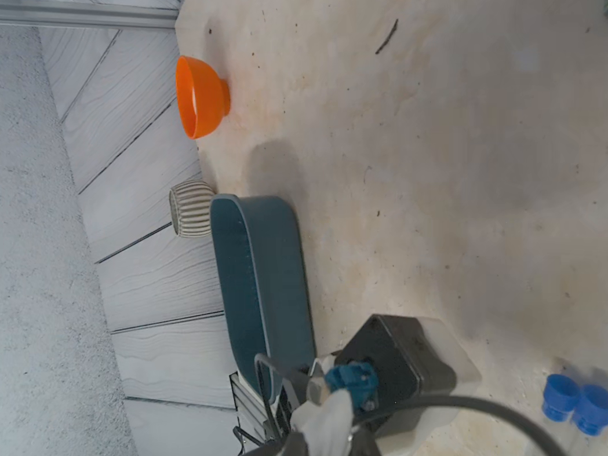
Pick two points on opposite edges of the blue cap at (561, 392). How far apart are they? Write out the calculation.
Actual span ≈ 2.4 cm
Opposite edges: (554, 420), (566, 376)
Span in the image = √((566 - 554)² + (420 - 376)²) = 46 px
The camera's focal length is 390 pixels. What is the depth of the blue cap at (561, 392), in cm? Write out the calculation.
Depth = focal length · actual span / span in the image = 390 · 2.4 / 46 = 20.3 cm
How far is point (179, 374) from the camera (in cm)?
77.6
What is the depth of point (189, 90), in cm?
59.0
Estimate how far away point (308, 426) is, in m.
0.10
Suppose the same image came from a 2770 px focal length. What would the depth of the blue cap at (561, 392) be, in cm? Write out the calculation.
Depth = focal length · actual span / span in the image = 2770 · 2.4 / 46 = 144.5 cm
